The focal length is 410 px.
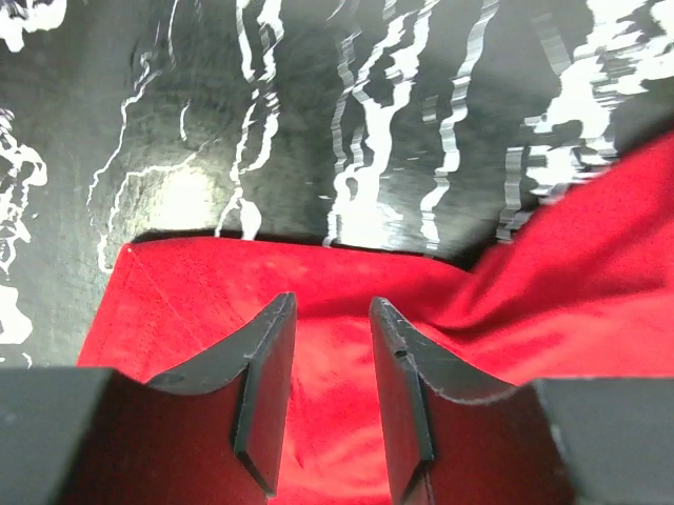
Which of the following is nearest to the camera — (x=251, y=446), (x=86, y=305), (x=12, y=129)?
(x=251, y=446)

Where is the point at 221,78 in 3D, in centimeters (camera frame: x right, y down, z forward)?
(-5.2, -8.0, 18.3)

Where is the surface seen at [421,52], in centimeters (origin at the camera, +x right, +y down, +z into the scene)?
(3.9, -9.5, 18.9)

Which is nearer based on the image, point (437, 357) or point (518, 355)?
point (437, 357)

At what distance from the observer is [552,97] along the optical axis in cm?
20.1

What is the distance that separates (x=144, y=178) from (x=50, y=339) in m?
0.097

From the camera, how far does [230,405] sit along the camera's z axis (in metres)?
0.063

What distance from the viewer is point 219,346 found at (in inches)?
3.76

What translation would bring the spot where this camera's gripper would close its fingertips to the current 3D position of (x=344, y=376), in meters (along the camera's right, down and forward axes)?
(0.005, 0.040, 0.055)

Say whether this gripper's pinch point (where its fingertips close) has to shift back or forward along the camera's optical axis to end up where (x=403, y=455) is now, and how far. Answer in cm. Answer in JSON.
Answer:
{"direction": "back", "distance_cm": 6.1}

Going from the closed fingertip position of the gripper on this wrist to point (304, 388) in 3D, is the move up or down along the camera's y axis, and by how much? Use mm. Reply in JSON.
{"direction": "down", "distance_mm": 47}

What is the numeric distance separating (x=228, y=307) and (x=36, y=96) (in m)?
0.124

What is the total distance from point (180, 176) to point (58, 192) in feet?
0.184

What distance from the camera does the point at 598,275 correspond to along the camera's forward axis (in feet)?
0.655

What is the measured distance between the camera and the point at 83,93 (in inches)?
7.02

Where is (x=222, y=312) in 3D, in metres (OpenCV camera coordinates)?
(-0.055, 0.027, 0.195)

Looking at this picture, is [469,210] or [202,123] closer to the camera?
[202,123]

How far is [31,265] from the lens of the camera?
7.67 inches

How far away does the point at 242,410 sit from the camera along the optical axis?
2.86 inches

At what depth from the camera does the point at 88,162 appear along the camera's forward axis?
18.6cm

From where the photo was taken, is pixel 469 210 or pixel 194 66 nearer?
pixel 194 66

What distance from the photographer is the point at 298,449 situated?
213 mm

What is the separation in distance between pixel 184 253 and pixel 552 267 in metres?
0.176

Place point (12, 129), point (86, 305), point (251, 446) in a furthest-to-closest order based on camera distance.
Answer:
1. point (86, 305)
2. point (12, 129)
3. point (251, 446)

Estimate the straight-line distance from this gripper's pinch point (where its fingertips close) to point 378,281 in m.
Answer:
0.062

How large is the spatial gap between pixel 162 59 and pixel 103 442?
7.29 inches
